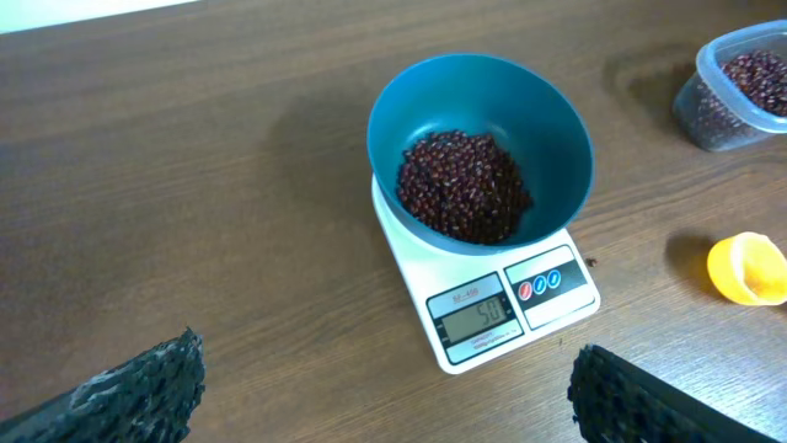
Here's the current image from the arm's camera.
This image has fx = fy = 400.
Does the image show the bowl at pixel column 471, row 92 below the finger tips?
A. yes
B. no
B.
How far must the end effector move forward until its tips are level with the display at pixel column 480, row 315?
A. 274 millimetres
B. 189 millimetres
B.
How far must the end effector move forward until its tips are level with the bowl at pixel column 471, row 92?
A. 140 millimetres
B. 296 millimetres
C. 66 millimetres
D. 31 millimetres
B.
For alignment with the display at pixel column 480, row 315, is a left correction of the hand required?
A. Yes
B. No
B.
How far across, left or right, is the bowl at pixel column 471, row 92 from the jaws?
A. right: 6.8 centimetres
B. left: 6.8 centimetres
A.
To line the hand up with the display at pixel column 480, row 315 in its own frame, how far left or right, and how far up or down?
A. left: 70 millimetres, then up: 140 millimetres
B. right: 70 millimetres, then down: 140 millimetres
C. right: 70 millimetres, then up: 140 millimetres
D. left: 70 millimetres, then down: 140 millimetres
B.
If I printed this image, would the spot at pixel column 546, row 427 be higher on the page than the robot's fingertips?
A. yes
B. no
B.
